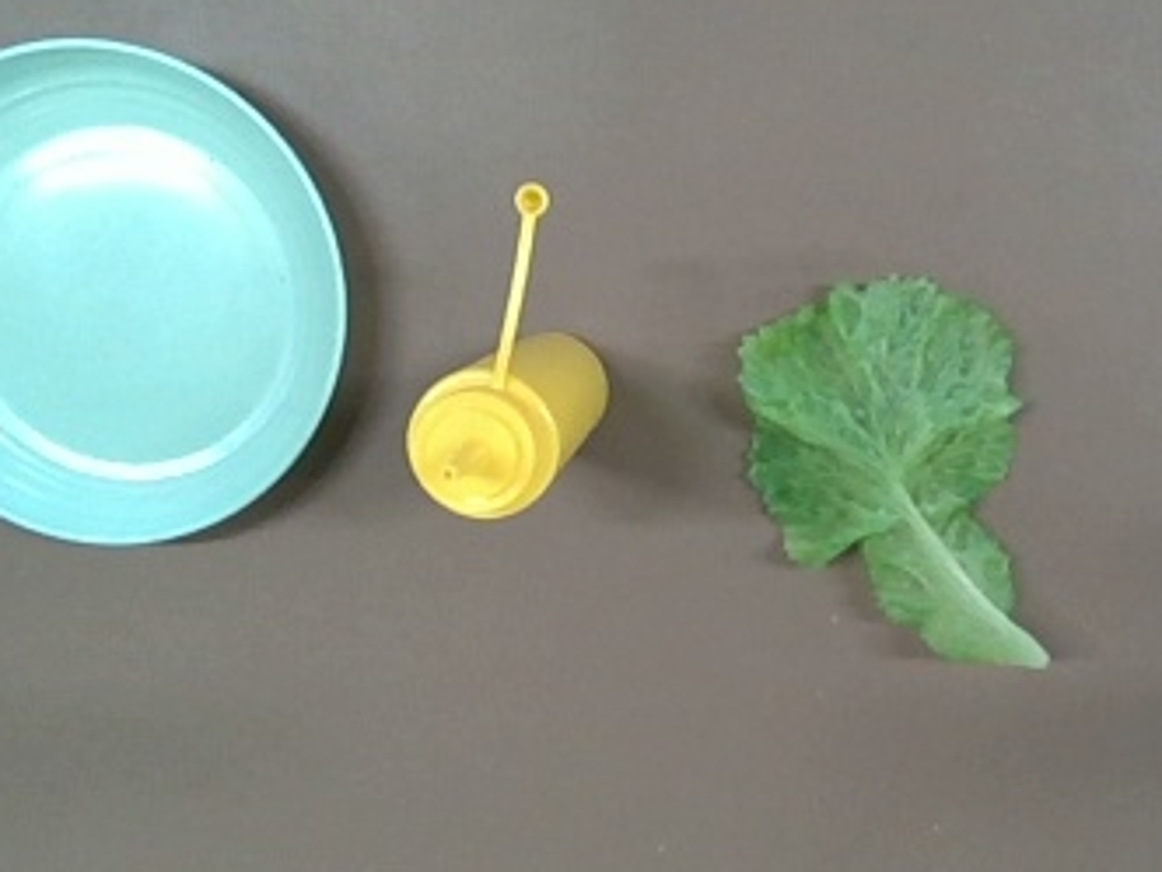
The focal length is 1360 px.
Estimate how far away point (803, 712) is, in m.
0.585
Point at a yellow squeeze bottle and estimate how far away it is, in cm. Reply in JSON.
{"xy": [505, 425], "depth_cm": 41.1}
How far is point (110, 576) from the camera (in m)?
0.578
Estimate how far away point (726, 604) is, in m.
0.577
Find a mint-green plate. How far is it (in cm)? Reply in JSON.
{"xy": [96, 292], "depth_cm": 55.0}
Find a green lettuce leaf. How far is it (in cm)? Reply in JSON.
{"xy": [883, 439], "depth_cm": 54.2}
